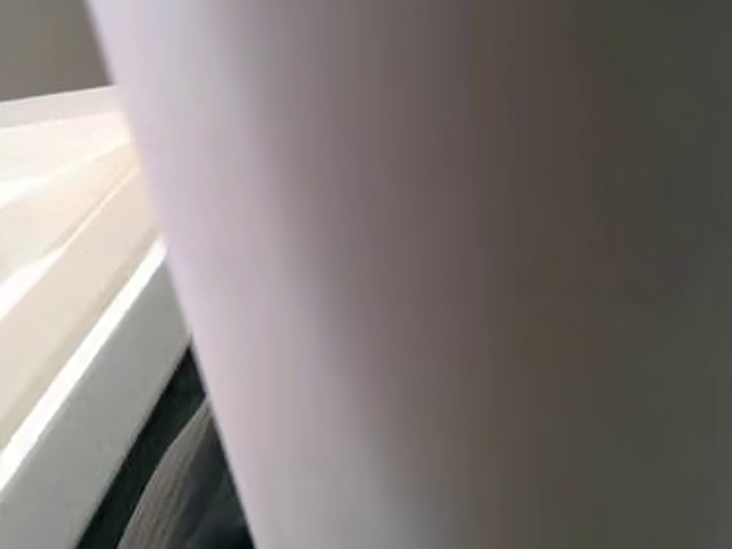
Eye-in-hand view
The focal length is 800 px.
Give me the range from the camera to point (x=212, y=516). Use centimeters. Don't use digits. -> seven centimetres
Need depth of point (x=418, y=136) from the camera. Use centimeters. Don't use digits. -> four centimetres
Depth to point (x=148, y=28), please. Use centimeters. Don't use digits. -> five centimetres
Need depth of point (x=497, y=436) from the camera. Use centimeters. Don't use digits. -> five centimetres
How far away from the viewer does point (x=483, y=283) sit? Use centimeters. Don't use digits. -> five centimetres
